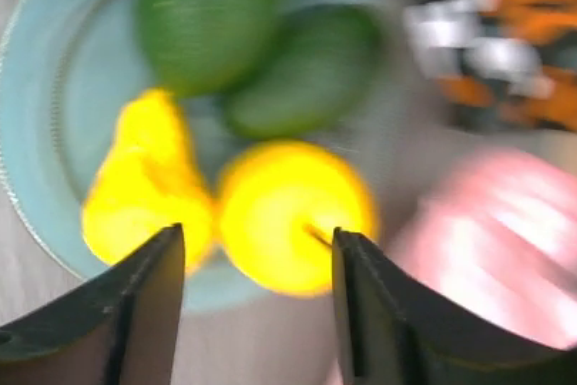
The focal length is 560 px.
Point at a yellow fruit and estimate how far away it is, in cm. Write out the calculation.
Pixel: (287, 193)
Opposite edges: (240, 271), (339, 158)
Size in pixels = sqrt((339 - 240)^2 + (271 - 158)^2) = 150 px
True size ≈ 7.6 cm
Depth = focal length * true size / size in pixels = 560 * 7.6 / 150 = 28.4 cm
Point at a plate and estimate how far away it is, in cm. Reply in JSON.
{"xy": [71, 64], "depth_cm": 27.1}
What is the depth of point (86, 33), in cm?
26.9
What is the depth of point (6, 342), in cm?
7.2
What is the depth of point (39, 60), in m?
0.263
